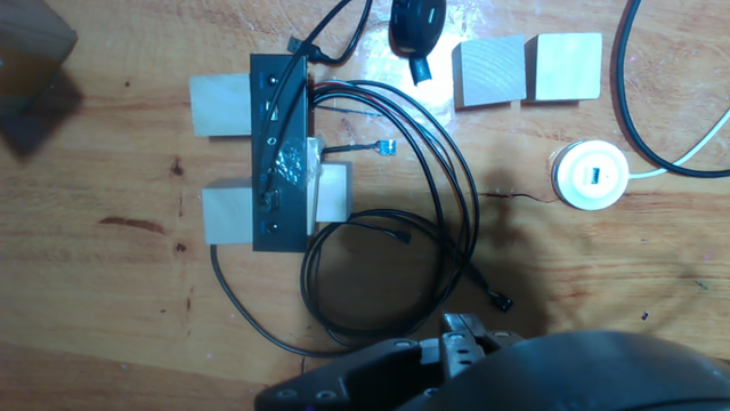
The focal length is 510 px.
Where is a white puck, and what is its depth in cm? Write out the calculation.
Pixel: (591, 164)
Edges: (552, 175), (629, 175)
Size in pixels = 629 - 552 = 77 px
Real size: about 6.2 cm
Distance from the camera = focal length * real size / size in pixels = 510 * 6.2 / 77 = 41.1 cm
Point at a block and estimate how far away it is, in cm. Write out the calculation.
Pixel: (487, 58)
Edges: (485, 38), (492, 103)
Size in pixels = sqrt((492 - 485)^2 + (103 - 38)^2) = 65 px
Real size: about 4.9 cm
Distance from the camera = focal length * real size / size in pixels = 510 * 4.9 / 65 = 38.4 cm
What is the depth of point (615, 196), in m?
0.441
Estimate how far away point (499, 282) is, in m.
0.480
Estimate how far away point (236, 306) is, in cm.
49.3
